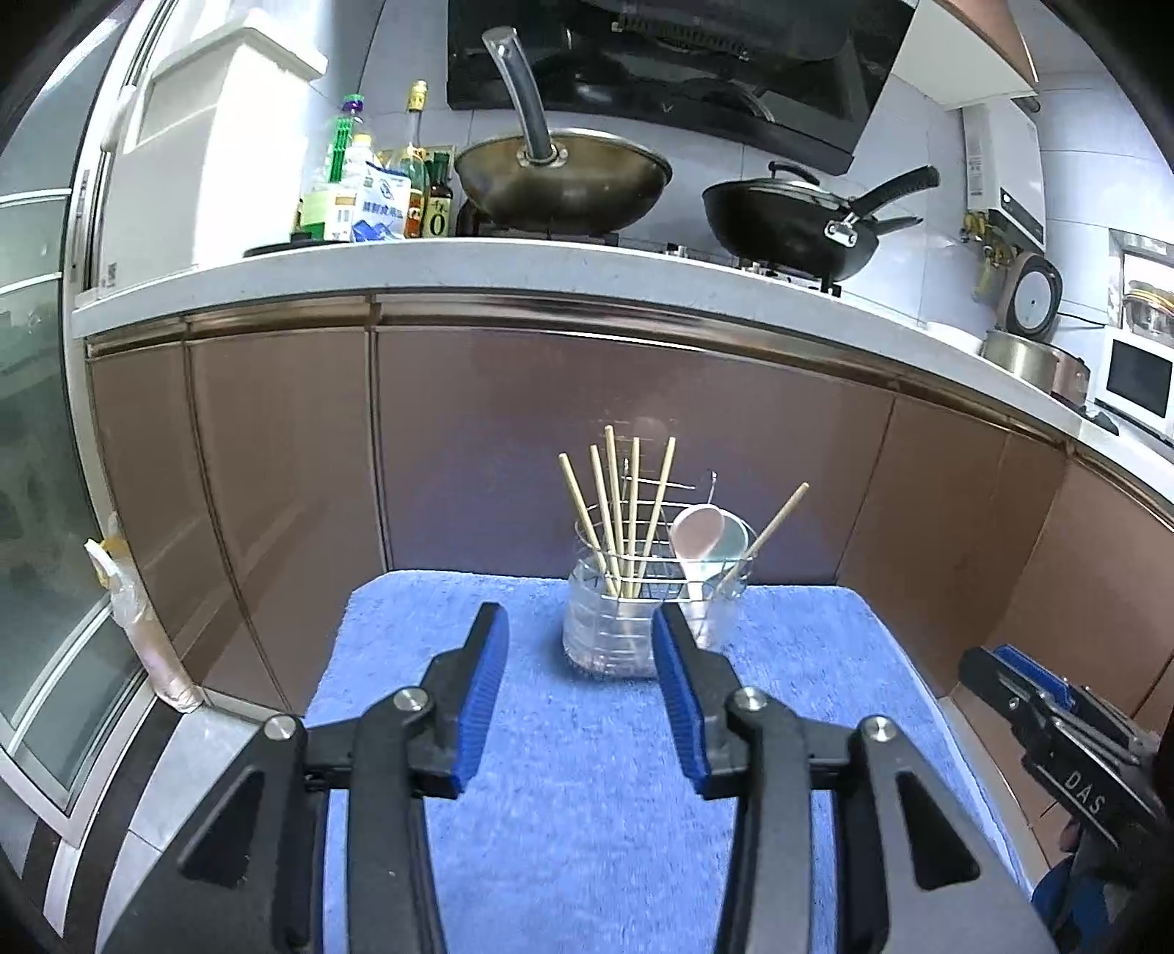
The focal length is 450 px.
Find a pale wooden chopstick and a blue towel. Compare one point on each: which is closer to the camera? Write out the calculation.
Pale wooden chopstick: pixel (666, 465), depth ≈ 35.8 cm
Blue towel: pixel (580, 842), depth ≈ 22.5 cm
Compare the depths: 22.5 < 35.8
Answer: blue towel
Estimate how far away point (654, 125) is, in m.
0.71
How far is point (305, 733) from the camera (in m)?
0.07
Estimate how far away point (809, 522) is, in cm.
48.2
